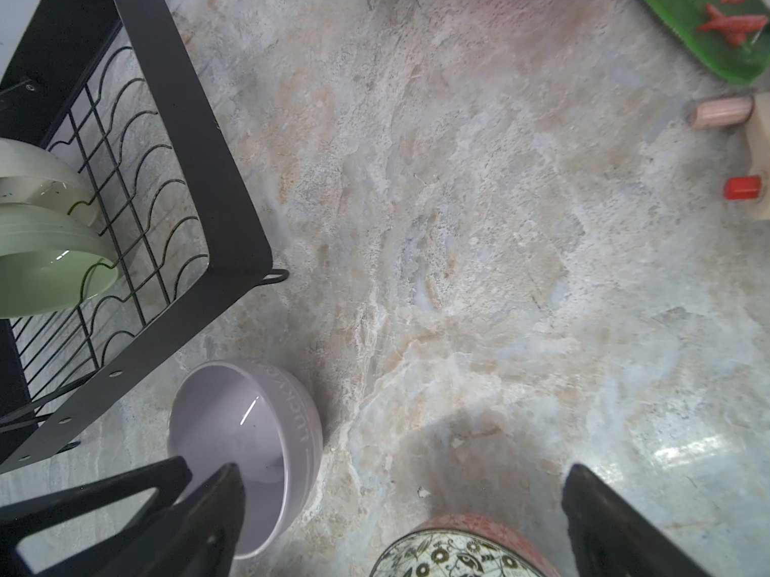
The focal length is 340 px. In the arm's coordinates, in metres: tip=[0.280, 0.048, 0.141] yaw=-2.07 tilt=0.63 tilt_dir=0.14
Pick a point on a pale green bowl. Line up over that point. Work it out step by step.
Pale green bowl: at (23, 269)
Where the gripper would land: (492, 381)
Error right in the image ≈ -0.420 m
Error up in the image ≈ 0.074 m
Image right, in the arm's axes = (cos(yaw), sin(yaw)) = (cos(-2.07), sin(-2.07)) = (-0.479, -0.878)
Image up, in the arm's axes = (-sin(yaw), cos(yaw)) = (0.878, -0.479)
Move = error right · image right + error up · image up = -0.420 · (-0.479, -0.878) + 0.074 · (0.878, -0.479) = (0.266, 0.333) m
Target = tip + move = (0.280, 0.048) + (0.266, 0.333) = (0.546, 0.381) m
Length of the move = √(0.266² + 0.333²) = 0.426 m
Lined up already (within 0.02 m)? 0.426 ≥ 0.02, so no
